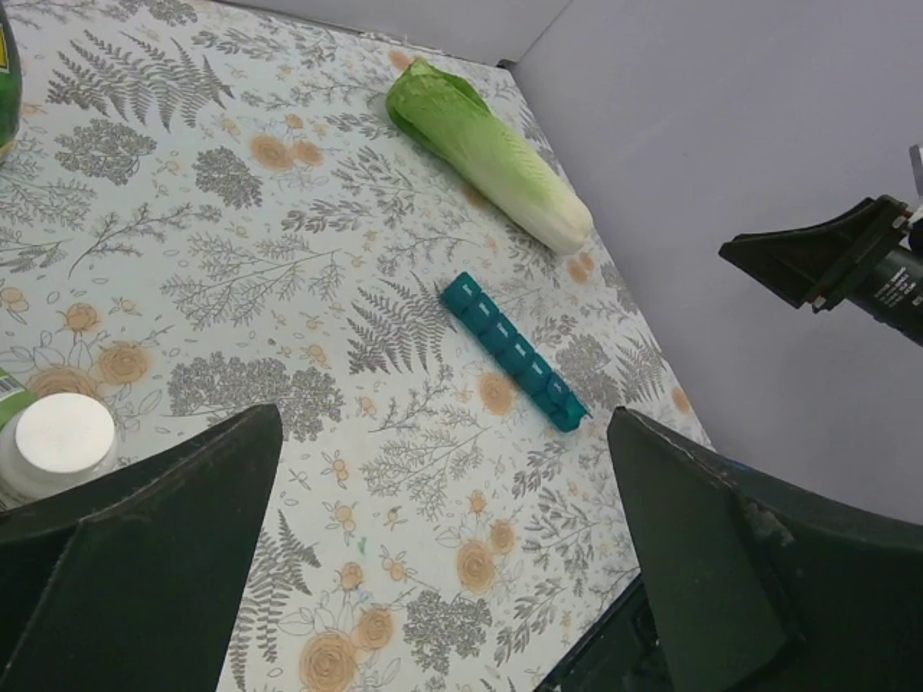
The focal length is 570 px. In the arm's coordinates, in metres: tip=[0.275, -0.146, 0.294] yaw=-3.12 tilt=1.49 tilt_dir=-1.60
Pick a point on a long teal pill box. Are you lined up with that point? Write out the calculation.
Long teal pill box: pixel (466, 302)
Spot straight below the gripper: (165, 587)
Offset right in the image ≈ 0.201 m
Offset up in the image ≈ 0.295 m
Image right, in the arm's axes = (cos(yaw), sin(yaw)) = (cos(-3.12), sin(-3.12)) = (-1.000, -0.022)
Image up, in the arm's axes = (-sin(yaw), cos(yaw)) = (0.022, -1.000)
Move = offset right · image right + offset up · image up = 0.201 · (-1.000, -0.022) + 0.295 · (0.022, -1.000) = (-0.195, -0.299) m
Target = tip + move = (0.275, -0.146) + (-0.195, -0.299) = (0.080, -0.445) m
Length of the move = √((-0.195)² + (-0.299)²) = 0.357 m
Lined up (within 0.02 m)? 0.357 ≥ 0.02, so no
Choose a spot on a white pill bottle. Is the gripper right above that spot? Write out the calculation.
White pill bottle: pixel (59, 440)
Spot straight below the gripper: (165, 587)
Offset right in the image ≈ -0.080 m
Offset up in the image ≈ 0.039 m
Image right, in the arm's axes = (cos(yaw), sin(yaw)) = (cos(-3.12), sin(-3.12)) = (-1.000, -0.022)
Image up, in the arm's axes = (-sin(yaw), cos(yaw)) = (0.022, -1.000)
Move = offset right · image right + offset up · image up = -0.080 · (-1.000, -0.022) + 0.039 · (0.022, -1.000) = (0.081, -0.037) m
Target = tip + move = (0.275, -0.146) + (0.081, -0.037) = (0.356, -0.183) m
Length of the move = √(0.081² + (-0.037)²) = 0.089 m
Lined up (within 0.02 m)? 0.089 ≥ 0.02, so no
